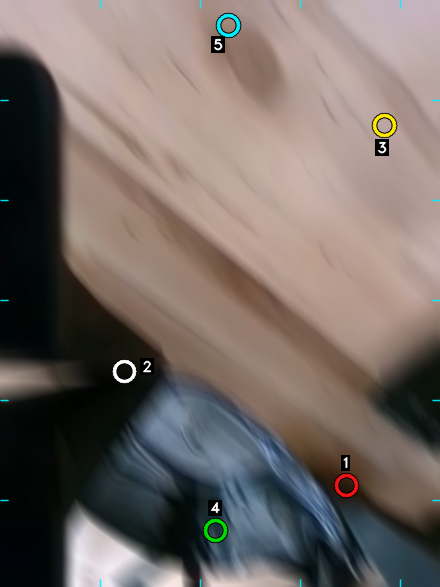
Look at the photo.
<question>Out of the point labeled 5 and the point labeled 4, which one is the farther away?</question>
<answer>The point labeled 5.</answer>
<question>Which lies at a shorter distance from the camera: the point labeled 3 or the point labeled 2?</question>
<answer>The point labeled 2 is the nearer one.</answer>
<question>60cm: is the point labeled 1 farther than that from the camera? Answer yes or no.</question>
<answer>No.</answer>
